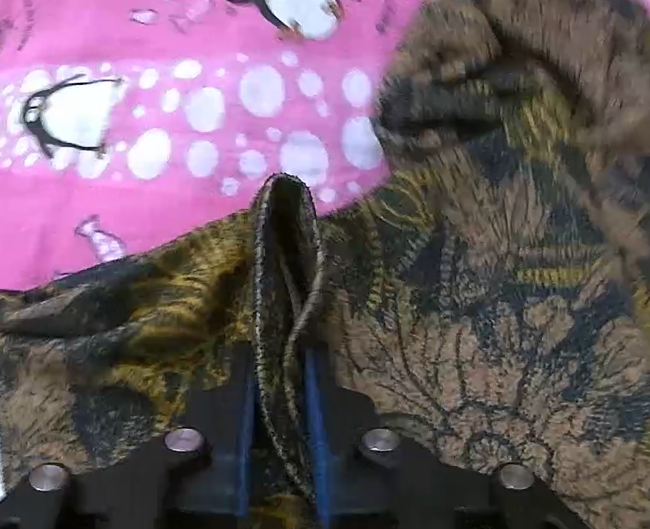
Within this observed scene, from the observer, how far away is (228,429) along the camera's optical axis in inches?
3.12

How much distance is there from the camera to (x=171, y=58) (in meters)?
0.164

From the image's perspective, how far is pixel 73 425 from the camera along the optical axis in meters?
0.093

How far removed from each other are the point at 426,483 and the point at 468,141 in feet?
0.371

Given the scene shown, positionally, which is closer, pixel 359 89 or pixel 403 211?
pixel 403 211

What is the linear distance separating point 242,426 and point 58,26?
208 millimetres

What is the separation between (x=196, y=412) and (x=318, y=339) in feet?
0.128

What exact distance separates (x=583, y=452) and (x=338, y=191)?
0.375 feet

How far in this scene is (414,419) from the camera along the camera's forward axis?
0.104 meters

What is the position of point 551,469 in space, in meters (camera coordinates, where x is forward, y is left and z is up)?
(0.088, -0.056, -0.049)

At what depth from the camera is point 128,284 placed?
111mm

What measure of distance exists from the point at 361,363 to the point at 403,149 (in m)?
0.071

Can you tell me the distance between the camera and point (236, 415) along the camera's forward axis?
0.083 metres

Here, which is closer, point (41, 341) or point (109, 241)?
point (41, 341)

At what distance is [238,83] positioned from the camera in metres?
0.161

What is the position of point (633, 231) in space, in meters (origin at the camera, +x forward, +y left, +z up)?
(0.147, -0.127, 0.012)

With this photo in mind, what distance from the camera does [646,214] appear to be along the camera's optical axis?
14.8 cm

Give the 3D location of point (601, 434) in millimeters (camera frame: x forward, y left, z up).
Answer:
(88, -70, -42)

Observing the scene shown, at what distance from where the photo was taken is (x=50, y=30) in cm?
16.6

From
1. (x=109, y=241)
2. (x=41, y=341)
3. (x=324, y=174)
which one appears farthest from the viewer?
(x=324, y=174)

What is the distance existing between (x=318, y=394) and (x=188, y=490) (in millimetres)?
35

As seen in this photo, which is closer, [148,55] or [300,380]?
[300,380]

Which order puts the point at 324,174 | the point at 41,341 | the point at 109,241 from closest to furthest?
the point at 41,341, the point at 109,241, the point at 324,174
